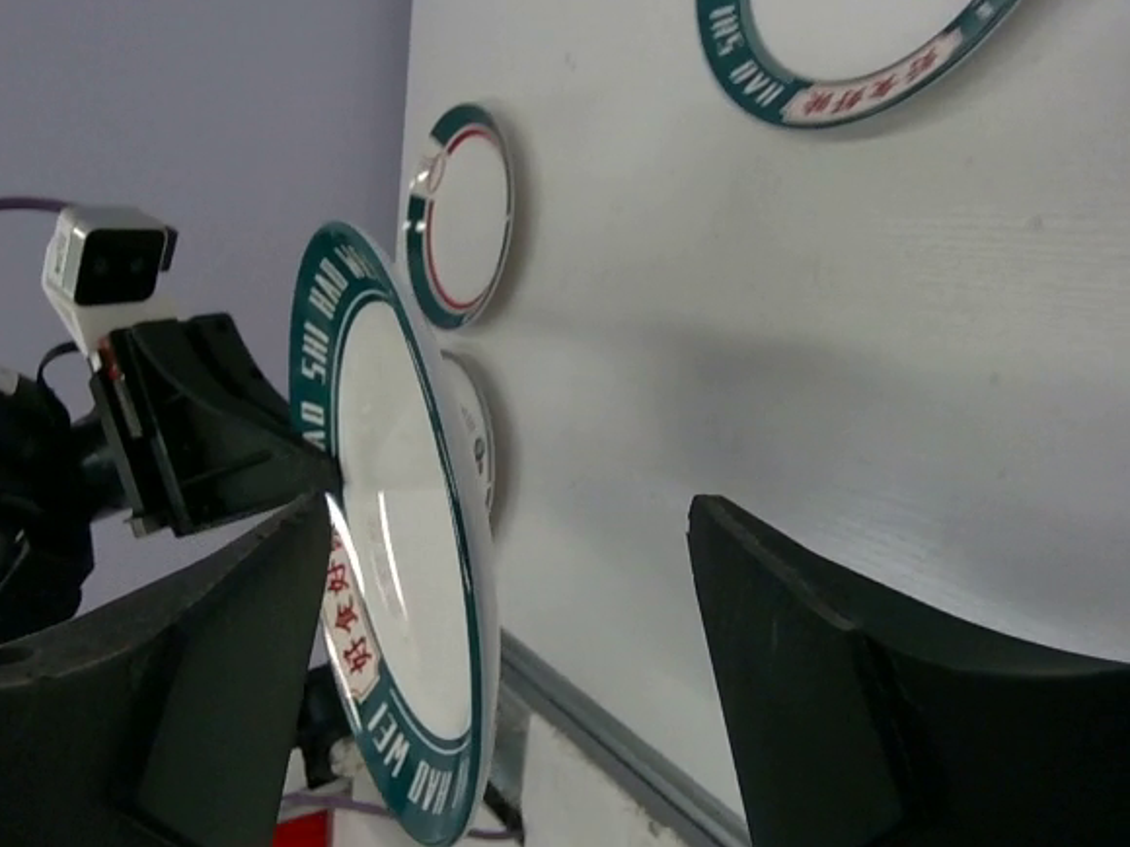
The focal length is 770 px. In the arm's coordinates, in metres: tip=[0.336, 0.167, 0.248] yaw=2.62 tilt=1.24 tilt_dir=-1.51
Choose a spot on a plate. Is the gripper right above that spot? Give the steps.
Plate: at (832, 18)
Spot straight below the gripper: (1095, 473)
Gap right in the image ~ -0.096 m
Gap up in the image ~ 0.223 m
Image right, in the arm's axes = (cos(yaw), sin(yaw)) = (cos(2.62), sin(2.62)) = (-0.867, 0.498)
Image up, in the arm's axes = (-sin(yaw), cos(yaw)) = (-0.498, -0.867)
Move = gap right * image right + gap up * image up = -0.096 * (-0.867, 0.498) + 0.223 * (-0.498, -0.867) = (-0.028, -0.241) m
New position = tip + move = (0.336, 0.167) + (-0.028, -0.241) = (0.308, -0.074) m
Distance to move = sqrt((-0.028)**2 + (-0.241)**2) = 0.243 m
Lined up (within 0.02 m)? 0.243 >= 0.02, so no
